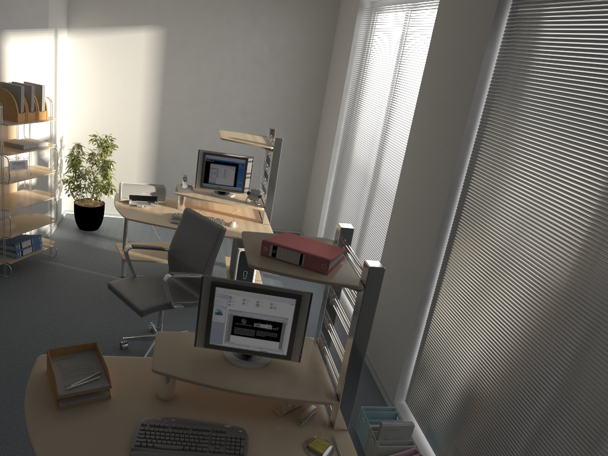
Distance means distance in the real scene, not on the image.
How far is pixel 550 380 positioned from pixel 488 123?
4.84 feet

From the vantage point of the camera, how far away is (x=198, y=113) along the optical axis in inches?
250

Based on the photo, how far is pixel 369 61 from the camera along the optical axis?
5611mm

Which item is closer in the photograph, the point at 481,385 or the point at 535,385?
the point at 535,385

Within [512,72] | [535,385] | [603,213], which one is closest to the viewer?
[603,213]

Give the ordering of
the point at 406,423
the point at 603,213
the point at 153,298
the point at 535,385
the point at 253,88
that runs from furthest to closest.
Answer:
the point at 253,88 > the point at 153,298 > the point at 406,423 > the point at 535,385 > the point at 603,213

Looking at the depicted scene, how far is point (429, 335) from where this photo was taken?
355cm

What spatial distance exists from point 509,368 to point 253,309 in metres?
1.35

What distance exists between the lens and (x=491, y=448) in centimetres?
279

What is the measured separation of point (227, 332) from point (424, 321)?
5.45ft

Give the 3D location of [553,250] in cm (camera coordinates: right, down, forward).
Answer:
(117, 11, 246)

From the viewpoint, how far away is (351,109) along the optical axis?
18.5 feet

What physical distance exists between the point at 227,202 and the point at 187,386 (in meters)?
2.58

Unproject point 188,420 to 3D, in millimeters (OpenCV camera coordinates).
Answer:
(-509, 847, 2321)

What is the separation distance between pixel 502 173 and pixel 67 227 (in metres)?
4.94

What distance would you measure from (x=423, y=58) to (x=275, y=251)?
2722mm

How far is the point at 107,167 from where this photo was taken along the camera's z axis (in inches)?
233

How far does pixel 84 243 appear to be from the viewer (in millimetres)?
5706

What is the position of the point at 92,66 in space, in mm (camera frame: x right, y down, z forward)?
(-2388, -1824, 5957)

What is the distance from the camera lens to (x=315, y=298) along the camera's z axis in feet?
17.6

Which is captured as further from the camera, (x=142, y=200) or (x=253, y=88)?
(x=253, y=88)

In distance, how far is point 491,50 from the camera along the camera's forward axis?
10.0 feet

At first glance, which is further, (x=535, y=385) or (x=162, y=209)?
(x=162, y=209)
